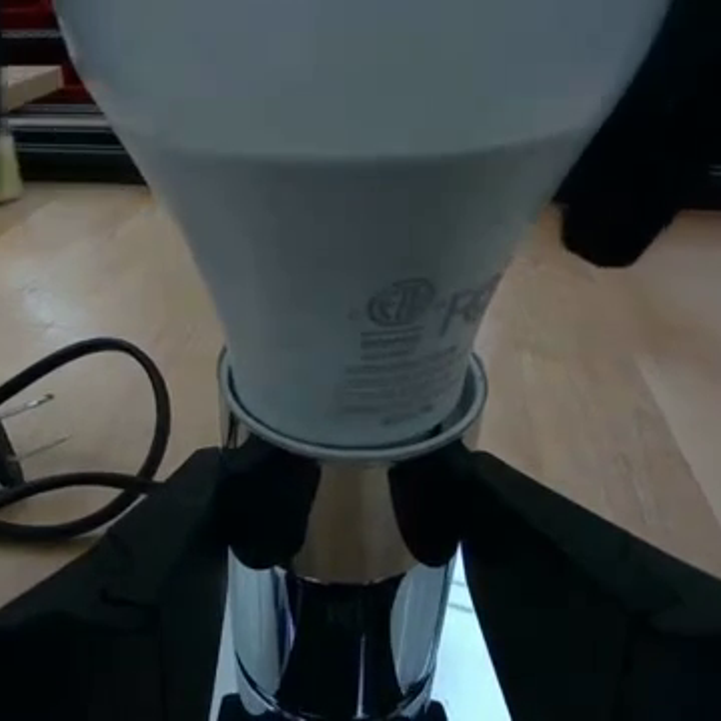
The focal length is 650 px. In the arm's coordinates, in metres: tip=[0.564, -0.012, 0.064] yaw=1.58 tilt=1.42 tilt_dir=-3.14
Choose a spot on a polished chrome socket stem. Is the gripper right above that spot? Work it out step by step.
Polished chrome socket stem: pixel (341, 601)
Spot straight below the gripper: (330, 688)
Error right in the picture ≈ -0.002 m
Error up in the picture ≈ -0.019 m (measured in the arm's xy plane; from this camera angle, the point appears above the landing spot)
Picture right, in the arm's axes = (cos(yaw), sin(yaw)) = (cos(1.58), sin(1.58)) = (-0.009, 1.000)
Picture up, in the arm's axes = (-sin(yaw), cos(yaw)) = (-1.000, -0.009)
Move = error right × picture right + error up × picture up = -0.002 × (-0.009, 1.000) + (-0.019) × (-1.000, -0.009) = (0.019, -0.002) m
New position = tip + move = (0.564, -0.012) + (0.019, -0.002) = (0.583, -0.014) m
Distance to move = √(0.019² + (-0.002)²) = 0.019 m
Lined up (within 0.02 m)? 0.019 < 0.02, so yes
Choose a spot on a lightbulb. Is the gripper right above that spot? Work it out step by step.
Lightbulb: pixel (365, 241)
Spot straight below the gripper: (330, 688)
Error right in the picture ≈ -0.003 m
Error up in the picture ≈ -0.030 m (measured in the arm's xy plane; from this camera angle, the point appears above the landing spot)
Picture right, in the arm's axes = (cos(yaw), sin(yaw)) = (cos(1.58), sin(1.58)) = (-0.009, 1.000)
Picture up, in the arm's axes = (-sin(yaw), cos(yaw)) = (-1.000, -0.009)
Move = error right × picture right + error up × picture up = -0.003 × (-0.009, 1.000) + (-0.030) × (-1.000, -0.009) = (0.030, -0.003) m
New position = tip + move = (0.564, -0.012) + (0.030, -0.003) = (0.594, -0.015) m
Distance to move = √(0.030² + (-0.003)²) = 0.030 m
Lined up (within 0.02 m)? 0.030 ≥ 0.02, so no
